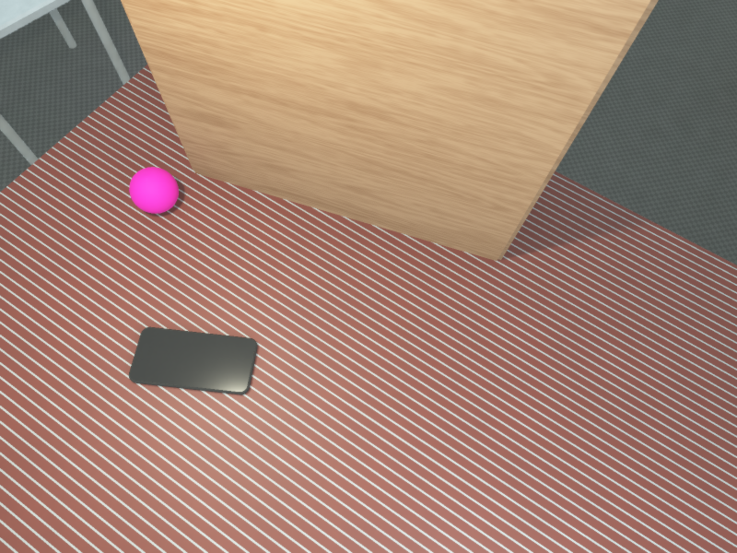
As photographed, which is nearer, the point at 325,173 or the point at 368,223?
the point at 325,173

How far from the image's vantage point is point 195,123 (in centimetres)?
64.1

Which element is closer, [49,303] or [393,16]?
[393,16]

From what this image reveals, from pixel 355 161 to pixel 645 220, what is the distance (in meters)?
0.43

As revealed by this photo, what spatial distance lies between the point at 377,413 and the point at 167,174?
1.323ft

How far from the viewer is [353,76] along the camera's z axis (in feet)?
1.63

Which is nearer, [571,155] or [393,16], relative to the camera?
[393,16]

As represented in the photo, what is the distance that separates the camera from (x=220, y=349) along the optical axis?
63.7cm

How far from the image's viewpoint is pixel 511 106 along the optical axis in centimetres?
47.2

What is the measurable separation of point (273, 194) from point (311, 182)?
0.265 ft

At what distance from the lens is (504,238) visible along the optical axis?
2.162 feet

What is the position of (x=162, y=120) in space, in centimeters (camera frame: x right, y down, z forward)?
(-30.4, -23.0, 78.6)

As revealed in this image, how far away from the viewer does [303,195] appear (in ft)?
2.35

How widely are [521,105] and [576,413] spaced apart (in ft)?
1.22

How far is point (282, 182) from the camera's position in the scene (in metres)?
0.70

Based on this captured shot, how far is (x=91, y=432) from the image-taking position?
59.9cm

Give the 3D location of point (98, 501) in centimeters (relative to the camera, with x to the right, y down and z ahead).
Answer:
(-28.9, 24.1, 57.0)
